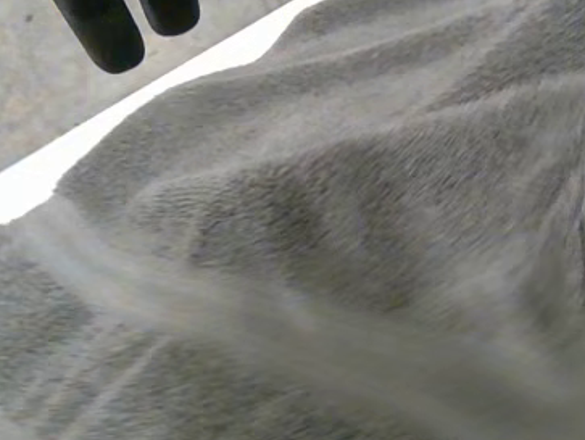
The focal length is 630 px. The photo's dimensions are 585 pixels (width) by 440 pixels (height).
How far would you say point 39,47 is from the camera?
58.1 centimetres

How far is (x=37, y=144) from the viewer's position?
608mm

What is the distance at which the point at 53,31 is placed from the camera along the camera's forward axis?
0.580 metres

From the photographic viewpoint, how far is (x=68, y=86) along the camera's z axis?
602 millimetres

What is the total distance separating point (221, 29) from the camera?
63.4 cm

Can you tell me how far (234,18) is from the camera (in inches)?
25.03

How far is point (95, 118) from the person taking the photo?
0.611 meters
